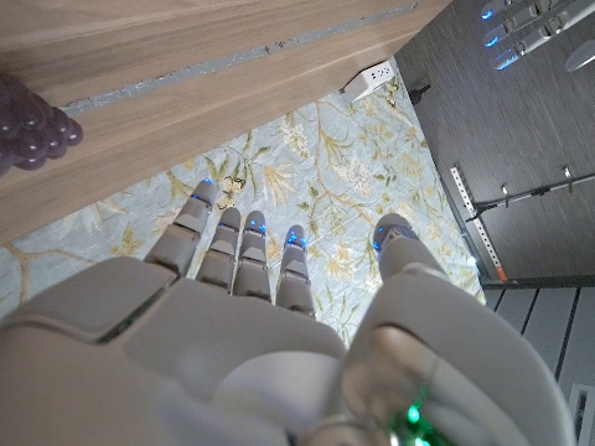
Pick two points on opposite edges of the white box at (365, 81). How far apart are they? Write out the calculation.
Actual span ~ 15.6 cm
Endpoints: (342, 95), (392, 67)
Span in the image = sqrt((392 - 342)**2 + (95 - 67)**2) = 57 px
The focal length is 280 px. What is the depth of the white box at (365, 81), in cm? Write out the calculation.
Depth = focal length * actual span / span in the image = 280 * 15.6 / 57 = 76.6 cm
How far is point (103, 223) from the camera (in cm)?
45.3
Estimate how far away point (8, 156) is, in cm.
15.8
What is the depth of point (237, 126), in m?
0.536
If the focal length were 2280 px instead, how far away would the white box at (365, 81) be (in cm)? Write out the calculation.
Depth = focal length * actual span / span in the image = 2280 * 15.6 / 57 = 624.0 cm
